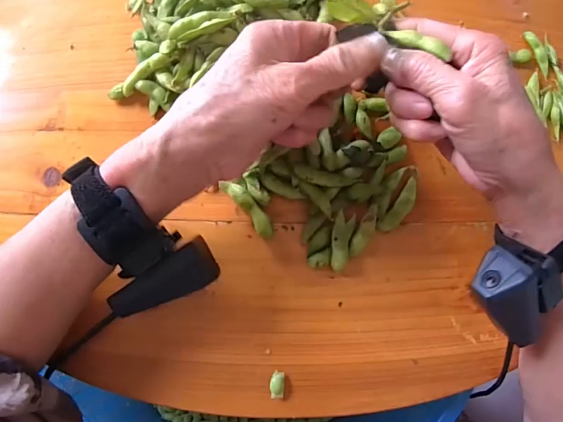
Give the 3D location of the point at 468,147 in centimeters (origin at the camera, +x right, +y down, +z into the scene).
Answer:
(9.7, -3.2, 20.8)

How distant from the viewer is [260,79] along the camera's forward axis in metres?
0.212

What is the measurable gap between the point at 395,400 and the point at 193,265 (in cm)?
17.0

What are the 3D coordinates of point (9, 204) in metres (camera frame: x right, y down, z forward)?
(-0.213, -0.001, 0.293)

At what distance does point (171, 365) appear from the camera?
0.908ft

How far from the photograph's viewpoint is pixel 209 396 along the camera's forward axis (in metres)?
0.275

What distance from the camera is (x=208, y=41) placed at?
0.286 metres

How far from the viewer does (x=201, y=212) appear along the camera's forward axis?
11.74 inches

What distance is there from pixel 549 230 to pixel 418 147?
0.404 feet

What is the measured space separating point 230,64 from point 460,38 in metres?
0.130

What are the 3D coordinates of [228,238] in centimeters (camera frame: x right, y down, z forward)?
(-3.6, 1.9, 29.6)

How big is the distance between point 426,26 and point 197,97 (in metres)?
0.137

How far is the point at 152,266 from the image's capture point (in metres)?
0.249

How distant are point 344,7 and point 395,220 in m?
0.148

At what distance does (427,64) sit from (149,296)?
0.213m

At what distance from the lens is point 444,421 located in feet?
1.017

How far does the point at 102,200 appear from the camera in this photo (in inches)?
8.50

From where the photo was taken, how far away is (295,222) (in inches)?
11.78
